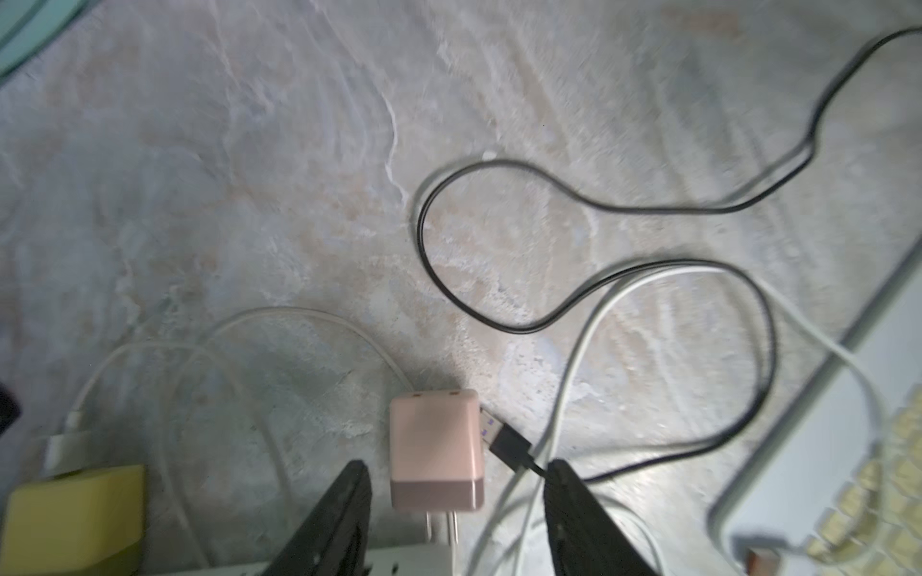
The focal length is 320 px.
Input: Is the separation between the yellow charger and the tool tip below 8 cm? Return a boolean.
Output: False
